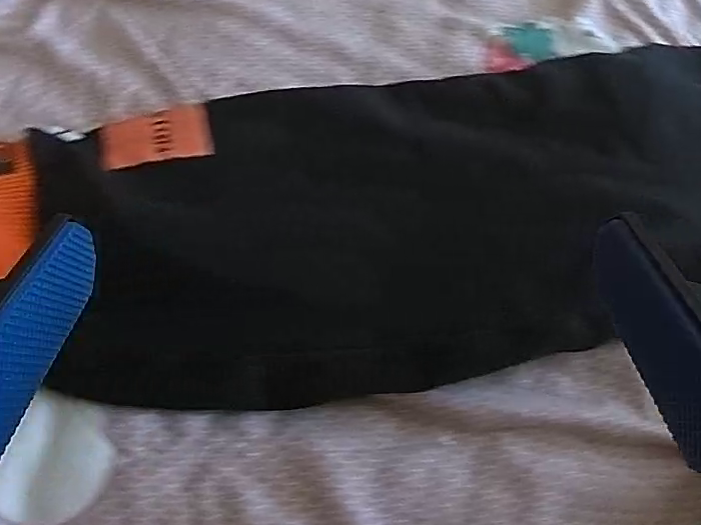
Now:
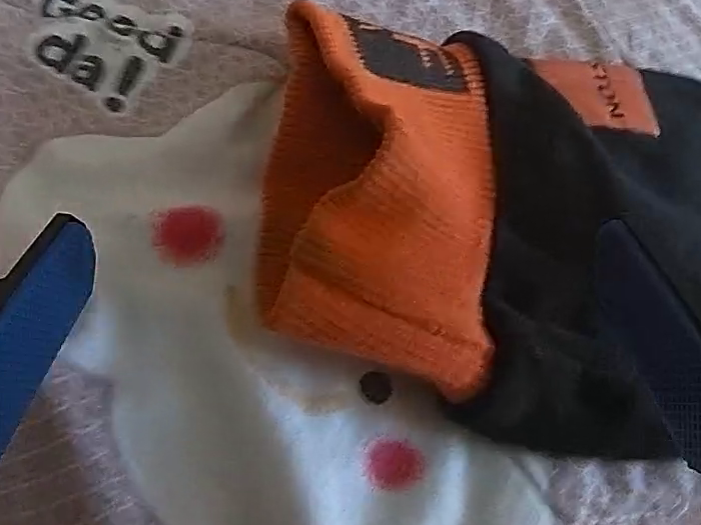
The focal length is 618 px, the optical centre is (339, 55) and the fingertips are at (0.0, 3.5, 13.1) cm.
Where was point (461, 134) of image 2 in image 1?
[9, 201]
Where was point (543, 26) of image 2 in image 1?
[125, 94]
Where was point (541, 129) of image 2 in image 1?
[67, 183]
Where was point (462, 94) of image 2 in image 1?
[11, 173]
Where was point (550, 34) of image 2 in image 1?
[131, 99]
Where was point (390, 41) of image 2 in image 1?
out of view
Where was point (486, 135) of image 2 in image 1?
[28, 196]
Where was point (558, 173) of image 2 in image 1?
[78, 212]
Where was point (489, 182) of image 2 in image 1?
[30, 227]
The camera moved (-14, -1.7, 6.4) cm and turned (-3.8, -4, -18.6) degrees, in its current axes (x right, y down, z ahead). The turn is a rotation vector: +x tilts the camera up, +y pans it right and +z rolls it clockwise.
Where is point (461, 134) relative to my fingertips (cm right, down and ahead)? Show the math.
Match in image 1: (9, 201)
Lens distortion: too large to triangulate
Depth by eye ≈ 13.8 cm
Right of the camera = (x - centre x) * depth / focal length = (461 - 339) * 13.8 / 618 = 2.7 cm
Down from the camera = (y - centre y) * depth / focal length = (134 - 55) * 13.8 / 618 = 1.8 cm
From the fingertips = (right, down, depth) - fingertips = (2.7, 1.8, 13.8) - (0.0, 3.5, 13.1) = (2.7, -1.7, 0.7) cm
Between the fingers? maybe
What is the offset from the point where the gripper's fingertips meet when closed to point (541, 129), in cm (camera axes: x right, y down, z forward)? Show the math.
Match in image 1: (67, 183)
Lens distortion: too large to triangulate
Depth by eye ≈ 14.7 cm
Right of the camera ≈ 5.0 cm
Down from the camera ≈ 1.9 cm
From the fingertips = (right, down, depth) - fingertips = (5.0, 1.9, 14.7) - (0.0, 3.5, 13.1) = (5.0, -1.6, 1.6) cm
Between the fingers? no
